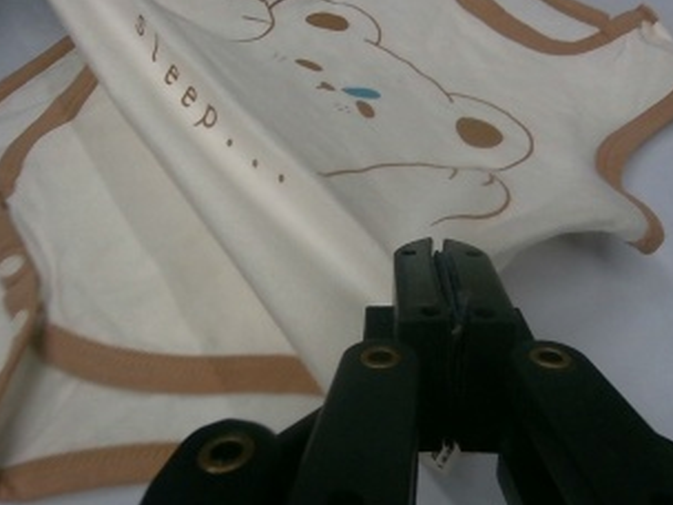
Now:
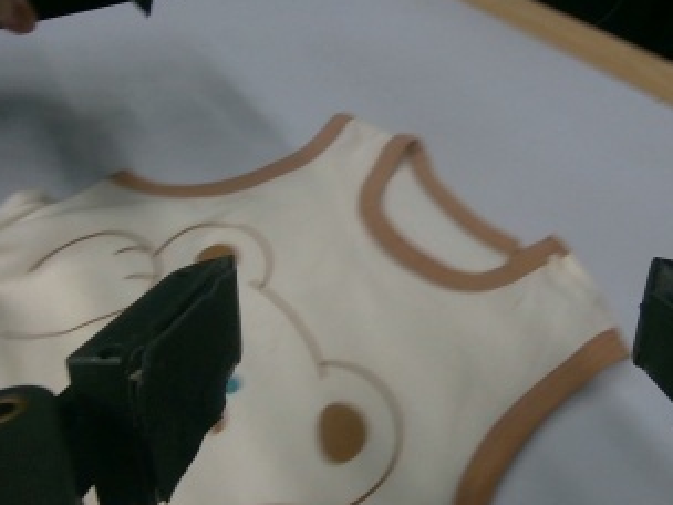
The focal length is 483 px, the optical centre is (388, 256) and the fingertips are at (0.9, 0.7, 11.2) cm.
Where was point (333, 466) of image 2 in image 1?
[478, 149]
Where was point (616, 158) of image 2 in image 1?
out of view
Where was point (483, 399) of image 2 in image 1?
[596, 123]
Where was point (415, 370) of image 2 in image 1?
[530, 105]
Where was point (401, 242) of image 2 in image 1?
[499, 18]
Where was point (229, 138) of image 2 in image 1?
out of view
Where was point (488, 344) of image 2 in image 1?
[591, 90]
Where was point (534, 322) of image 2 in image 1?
[631, 73]
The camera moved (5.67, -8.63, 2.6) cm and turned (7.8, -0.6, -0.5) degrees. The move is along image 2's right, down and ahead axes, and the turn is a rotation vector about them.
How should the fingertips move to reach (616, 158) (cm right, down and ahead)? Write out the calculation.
Same point in image 1: out of view, so can't triangulate
Depth by eye ≈ 29.6 cm
Right of the camera = (x - centre x) * depth / focal length = (616 - 388) * 29.6 / 483 = 14.0 cm
Down from the camera = (y - centre y) * depth / focal length = (158 - 256) * 29.6 / 483 = -6.0 cm
Offset = (right, down, depth) - fingertips = (14.0, -6.0, 29.6) - (0.9, 0.7, 11.2) = (13.1, -6.7, 18.4) cm
If I closed now, would that point be between the fingertips? no
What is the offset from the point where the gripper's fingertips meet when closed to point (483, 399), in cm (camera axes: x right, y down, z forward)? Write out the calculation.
Same point in image 1: (596, 123)
Lens distortion: small
Corrected for the turn = (596, 123) rotated by (-7.8, 0.6, 0.5) degrees = (597, 193)
Disparity in y = 193 - 399 = -206 px
Pixels from centre = 193 - 256 = -63 px
Depth = (focal length * move down - pixels from centre * move ahead) / disparity = (483 * (-8.63) - (-63) * 2.6) / (-206) = (-4168.29 - (-163.8)) / (-206) = -4004.49 / (-206) = 19.4 cm
Right of the camera = (x - centre x) * depth / focal length = (483 - 388) * 19.4 / 483 = 3.8 cm
Down from the camera = (y - centre y) * depth / focal length = (399 - 256) * 19.4 / 483 = 5.7 cm
Offset = (right, down, depth) - fingertips = (3.8, 5.7, 19.4) - (0.9, 0.7, 11.2) = (2.9, 5.0, 8.2) cm
If I closed now, would that point be between the fingertips? no
